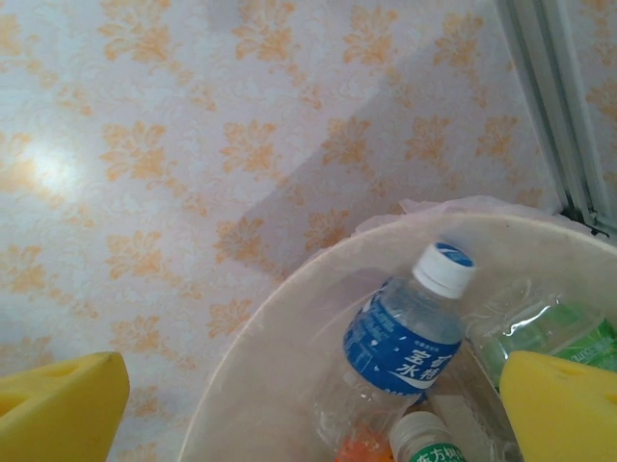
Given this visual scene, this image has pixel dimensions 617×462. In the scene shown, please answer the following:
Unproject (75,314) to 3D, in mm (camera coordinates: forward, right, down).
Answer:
(346, -219, 80)

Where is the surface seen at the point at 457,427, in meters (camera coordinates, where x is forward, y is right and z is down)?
(0.294, 0.114, 0.158)

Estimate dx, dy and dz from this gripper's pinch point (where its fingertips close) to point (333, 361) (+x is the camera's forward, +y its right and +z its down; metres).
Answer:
(0.203, 0.016, 0.070)

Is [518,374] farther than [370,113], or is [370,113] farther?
[370,113]

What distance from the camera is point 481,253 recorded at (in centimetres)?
21.9

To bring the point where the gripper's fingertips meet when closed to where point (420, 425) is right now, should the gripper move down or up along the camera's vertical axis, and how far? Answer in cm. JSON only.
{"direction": "down", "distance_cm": 9.5}

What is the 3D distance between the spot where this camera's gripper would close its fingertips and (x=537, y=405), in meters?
0.05

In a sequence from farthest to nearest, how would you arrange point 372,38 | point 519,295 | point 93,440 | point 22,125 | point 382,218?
point 382,218 → point 372,38 → point 22,125 → point 519,295 → point 93,440

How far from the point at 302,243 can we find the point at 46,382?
32.8cm

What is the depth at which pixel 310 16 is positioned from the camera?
30.4 centimetres

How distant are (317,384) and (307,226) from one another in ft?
0.52

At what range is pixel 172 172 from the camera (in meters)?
0.32

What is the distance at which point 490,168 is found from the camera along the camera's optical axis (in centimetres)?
44.5

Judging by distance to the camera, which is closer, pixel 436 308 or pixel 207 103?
pixel 436 308

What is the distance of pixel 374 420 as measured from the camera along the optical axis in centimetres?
25.9

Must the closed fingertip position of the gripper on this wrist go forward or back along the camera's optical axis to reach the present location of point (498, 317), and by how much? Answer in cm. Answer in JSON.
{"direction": "forward", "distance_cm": 10.6}

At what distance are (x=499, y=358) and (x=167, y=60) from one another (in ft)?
0.97

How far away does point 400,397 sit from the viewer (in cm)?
24.0

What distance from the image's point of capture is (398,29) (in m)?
0.33

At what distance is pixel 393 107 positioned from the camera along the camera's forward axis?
1.200 ft

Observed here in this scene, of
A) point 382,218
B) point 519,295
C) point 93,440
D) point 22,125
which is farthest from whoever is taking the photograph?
point 382,218

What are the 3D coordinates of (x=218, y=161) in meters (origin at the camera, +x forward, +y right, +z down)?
(0.330, -0.082, -0.058)

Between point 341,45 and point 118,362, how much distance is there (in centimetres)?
30.9

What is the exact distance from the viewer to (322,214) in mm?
391

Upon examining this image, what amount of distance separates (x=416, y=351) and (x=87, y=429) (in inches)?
6.86

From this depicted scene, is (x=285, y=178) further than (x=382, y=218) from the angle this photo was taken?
No

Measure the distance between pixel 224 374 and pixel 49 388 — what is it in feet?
0.62
